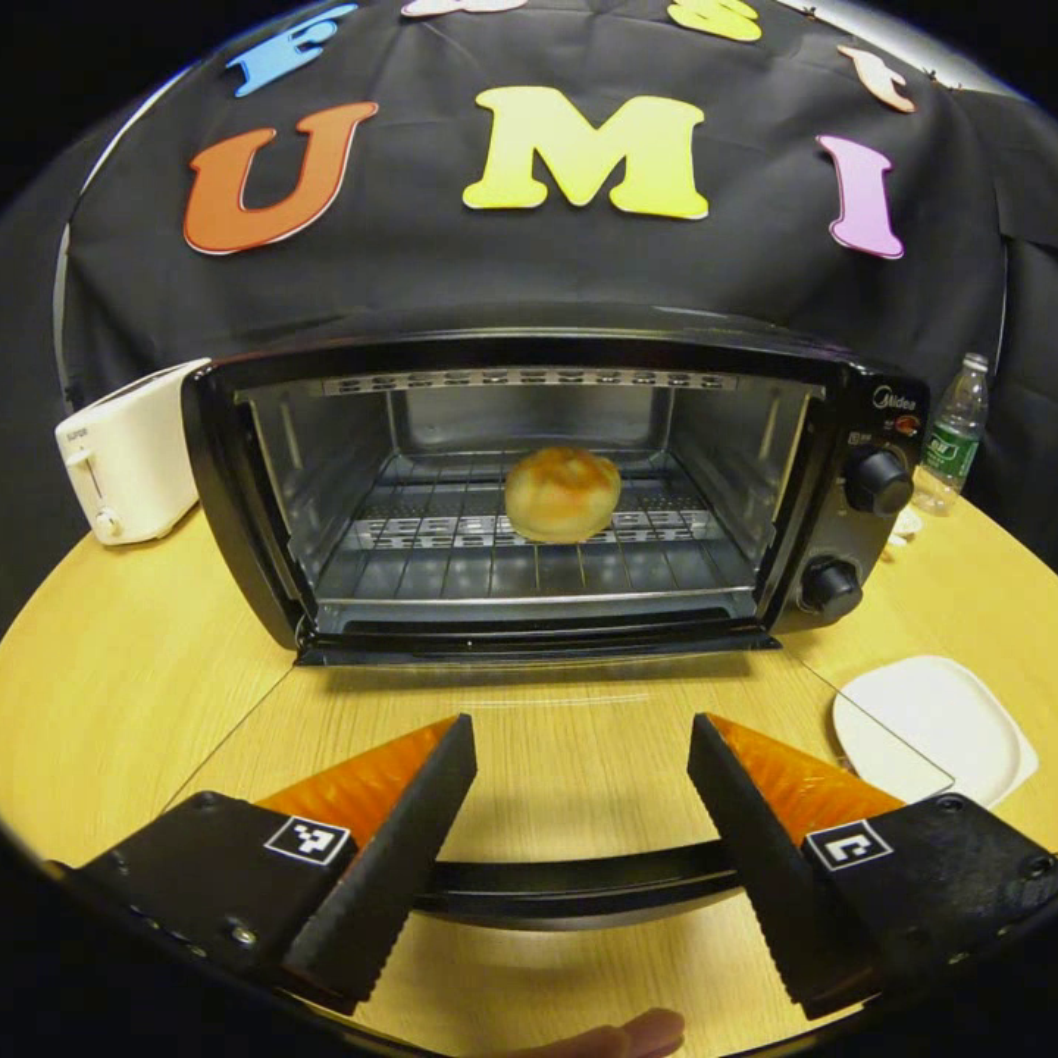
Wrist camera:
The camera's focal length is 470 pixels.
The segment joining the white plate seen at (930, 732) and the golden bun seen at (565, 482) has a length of 10.6 inches.
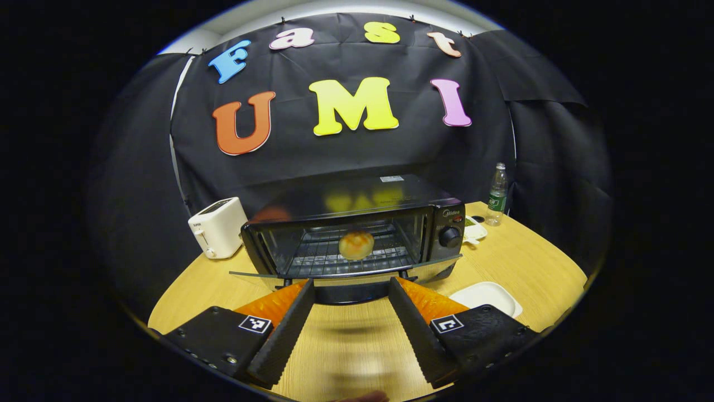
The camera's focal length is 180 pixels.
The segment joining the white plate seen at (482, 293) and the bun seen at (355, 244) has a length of 10.4 inches.
